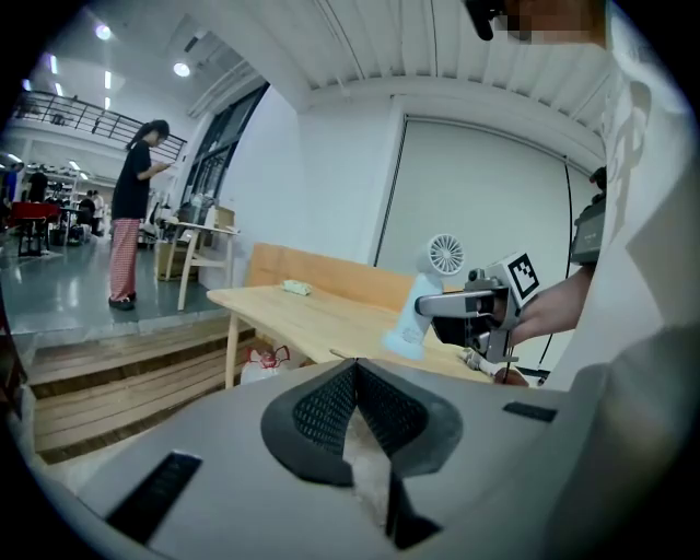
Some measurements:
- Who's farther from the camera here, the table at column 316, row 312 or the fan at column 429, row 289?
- The table
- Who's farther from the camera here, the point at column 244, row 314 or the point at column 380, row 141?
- The point at column 380, row 141
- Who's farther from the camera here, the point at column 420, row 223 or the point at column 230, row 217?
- The point at column 230, row 217
